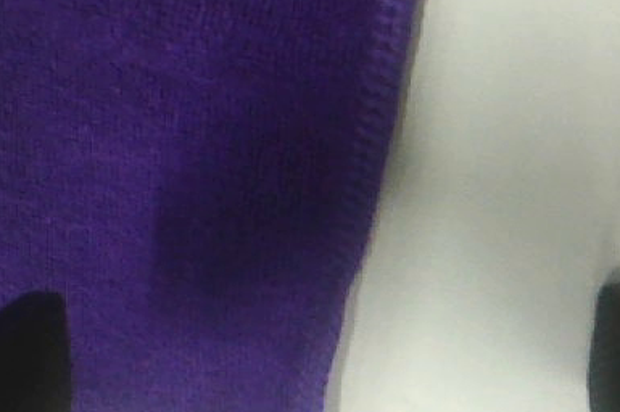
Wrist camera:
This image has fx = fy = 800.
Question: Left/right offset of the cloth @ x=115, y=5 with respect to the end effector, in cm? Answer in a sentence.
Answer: The TCP must translate sideways to align with the cloth @ x=115, y=5, by 3.3 centimetres to the left.

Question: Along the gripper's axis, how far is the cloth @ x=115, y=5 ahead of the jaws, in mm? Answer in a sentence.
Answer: The gripper's remaining advance to be level with the cloth @ x=115, y=5 is 22 millimetres.

